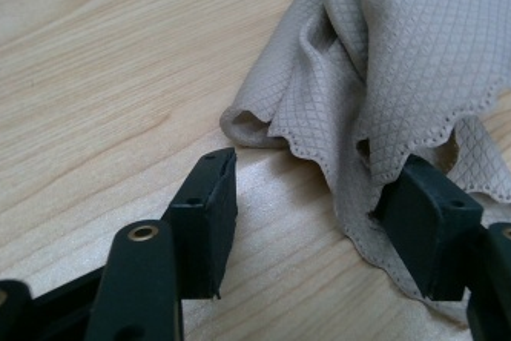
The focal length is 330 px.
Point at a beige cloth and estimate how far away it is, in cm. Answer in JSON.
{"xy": [395, 54], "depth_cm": 8.3}
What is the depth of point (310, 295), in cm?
9.7
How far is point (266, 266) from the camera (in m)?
0.101
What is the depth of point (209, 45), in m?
0.150
